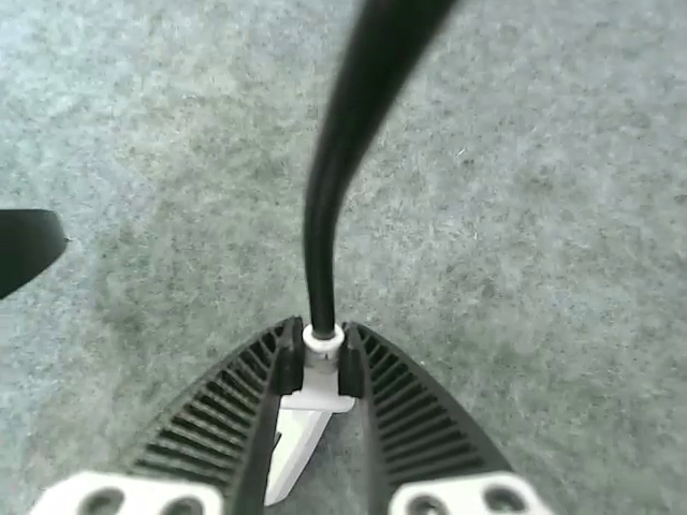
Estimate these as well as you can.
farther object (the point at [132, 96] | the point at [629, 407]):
the point at [132, 96]
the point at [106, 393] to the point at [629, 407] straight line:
19.1 cm
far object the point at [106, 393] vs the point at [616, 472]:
the point at [106, 393]
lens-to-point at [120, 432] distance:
18.9 cm
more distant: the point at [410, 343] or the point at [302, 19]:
the point at [302, 19]
